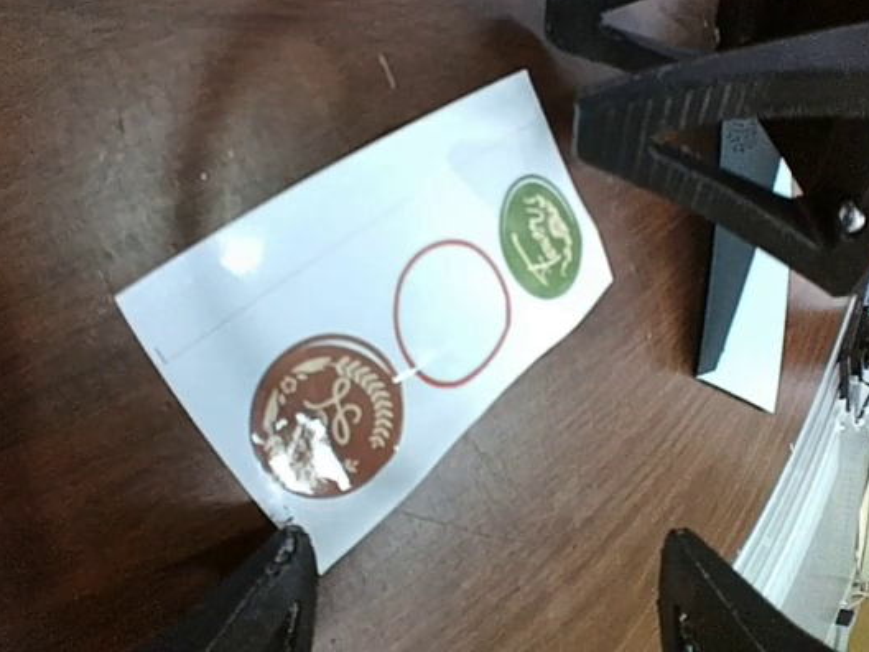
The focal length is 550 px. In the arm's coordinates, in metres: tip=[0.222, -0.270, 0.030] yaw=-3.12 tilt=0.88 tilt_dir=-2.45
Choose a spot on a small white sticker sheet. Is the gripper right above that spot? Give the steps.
Small white sticker sheet: at (333, 338)
Spot straight below the gripper: (402, 521)
Offset right in the picture ≈ -0.017 m
Offset up in the picture ≈ 0.040 m
Picture right, in the arm's axes = (cos(yaw), sin(yaw)) = (cos(-3.12), sin(-3.12)) = (-1.000, -0.022)
Picture up, in the arm's axes = (-sin(yaw), cos(yaw)) = (0.022, -1.000)
Move = offset right * picture right + offset up * picture up = -0.017 * (-1.000, -0.022) + 0.040 * (0.022, -1.000) = (0.018, -0.040) m
Target = tip + move = (0.222, -0.270) + (0.018, -0.040) = (0.240, -0.310) m
Length of the move = sqrt(0.018^2 + (-0.040)^2) = 0.044 m
Lined up (within 0.02 m)? 0.044 >= 0.02, so no
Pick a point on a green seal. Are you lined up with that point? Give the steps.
Green seal: at (539, 223)
Spot straight below the gripper: (402, 521)
Offset right in the picture ≈ 0.042 m
Offset up in the picture ≈ 0.070 m
Picture right, in the arm's axes = (cos(yaw), sin(yaw)) = (cos(-3.12), sin(-3.12)) = (-1.000, -0.022)
Picture up, in the arm's axes = (-sin(yaw), cos(yaw)) = (0.022, -1.000)
Move = offset right * picture right + offset up * picture up = 0.042 * (-1.000, -0.022) + 0.070 * (0.022, -1.000) = (-0.040, -0.071) m
Target = tip + move = (0.222, -0.270) + (-0.040, -0.071) = (0.182, -0.341) m
Length of the move = sqrt((-0.040)^2 + (-0.071)^2) = 0.081 m
Lined up (within 0.02 m)? 0.081 >= 0.02, so no
